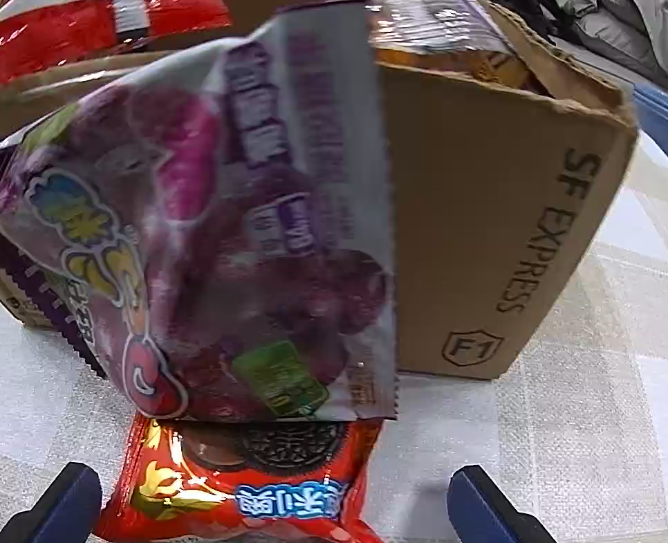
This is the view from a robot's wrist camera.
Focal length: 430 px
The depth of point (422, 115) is 78 mm.
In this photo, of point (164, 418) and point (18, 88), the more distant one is point (164, 418).
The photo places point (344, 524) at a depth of 94 mm.
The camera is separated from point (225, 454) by 99 mm.
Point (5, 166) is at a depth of 71 mm.
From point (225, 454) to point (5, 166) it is 90 mm.
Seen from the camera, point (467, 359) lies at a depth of 138 mm.
